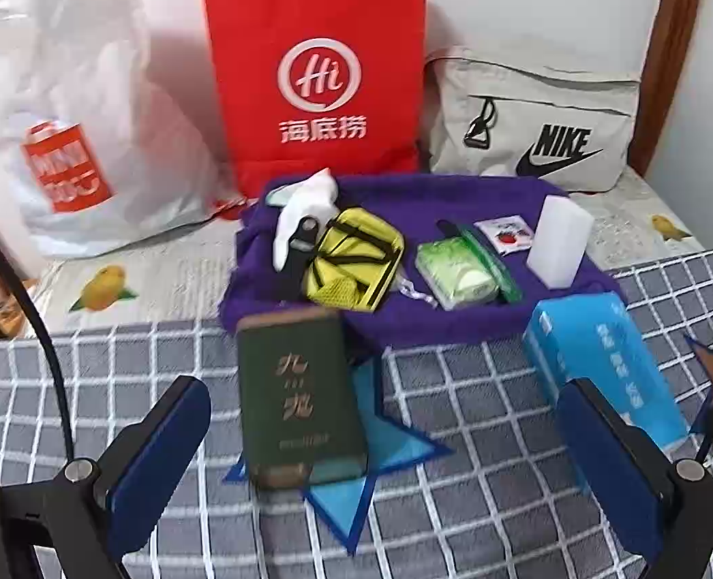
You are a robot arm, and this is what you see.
depth at the spot at pixel [90, 110]: 297 mm
depth offset the spot at pixel [453, 83] relative to the spot at pixel [119, 208]: 70 mm
the spot at pixel [402, 573] vs the spot at pixel [565, 174] farther: The spot at pixel [565, 174]
estimated depth of the spot at pixel [381, 9]: 347 mm
the spot at pixel [412, 420] distance from lens: 317 mm
